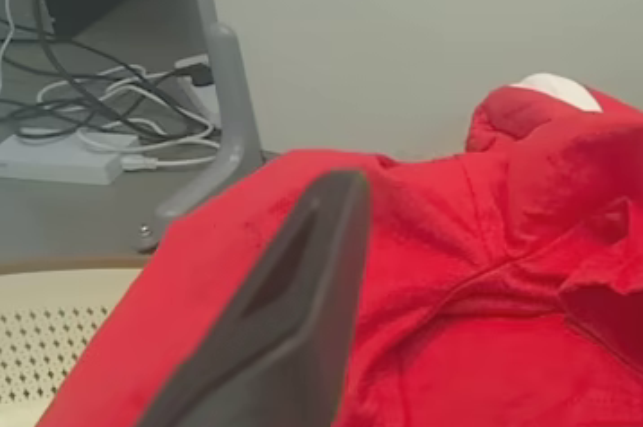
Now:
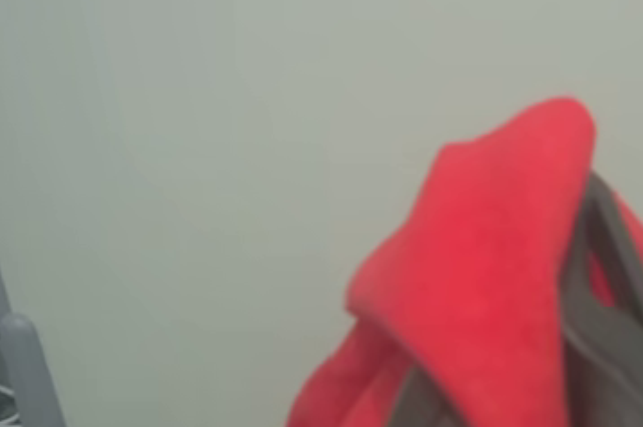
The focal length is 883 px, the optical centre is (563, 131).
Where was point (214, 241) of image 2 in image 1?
out of view
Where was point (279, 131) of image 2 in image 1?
out of view
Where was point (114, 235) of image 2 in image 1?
out of view
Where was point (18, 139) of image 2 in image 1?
out of view
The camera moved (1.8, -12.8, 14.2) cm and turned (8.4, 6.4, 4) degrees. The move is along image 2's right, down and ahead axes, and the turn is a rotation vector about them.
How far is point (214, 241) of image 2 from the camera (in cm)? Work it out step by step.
In image 1: out of view, so can't triangulate
Depth by eye ≈ 75.4 cm
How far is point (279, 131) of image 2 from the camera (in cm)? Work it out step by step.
In image 1: out of view, so can't triangulate
Depth by eye ≈ 69.5 cm
